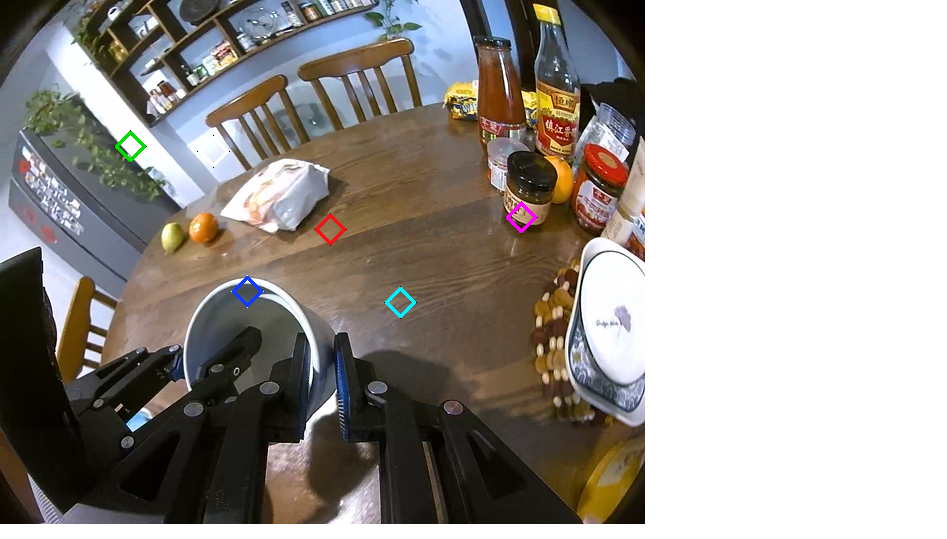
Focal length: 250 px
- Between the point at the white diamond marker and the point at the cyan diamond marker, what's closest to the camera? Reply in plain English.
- Going with the point at the cyan diamond marker.
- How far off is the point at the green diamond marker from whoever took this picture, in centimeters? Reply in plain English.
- 96.1 cm from the camera.
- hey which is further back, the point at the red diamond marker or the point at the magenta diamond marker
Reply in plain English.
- Probably the point at the red diamond marker.
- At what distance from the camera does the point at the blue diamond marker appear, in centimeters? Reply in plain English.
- About 12.7 cm.
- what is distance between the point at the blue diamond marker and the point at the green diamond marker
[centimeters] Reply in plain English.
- Best guess: 153.3 cm.
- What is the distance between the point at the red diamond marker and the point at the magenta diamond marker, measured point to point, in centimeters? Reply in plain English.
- Around 23.7 cm, point to point.
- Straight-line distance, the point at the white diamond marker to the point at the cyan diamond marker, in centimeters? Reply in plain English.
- About 148.8 cm.
